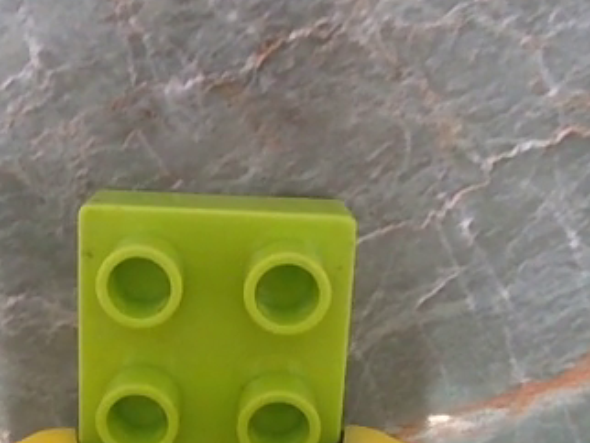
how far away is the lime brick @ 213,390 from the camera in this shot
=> 0.083 m
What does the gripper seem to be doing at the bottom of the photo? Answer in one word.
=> Grasping
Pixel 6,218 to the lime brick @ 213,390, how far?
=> 0.034 m
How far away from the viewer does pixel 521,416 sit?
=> 0.101 m
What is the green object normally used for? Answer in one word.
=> Building
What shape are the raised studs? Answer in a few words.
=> Round, hollow cylinders
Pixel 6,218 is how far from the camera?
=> 0.088 m
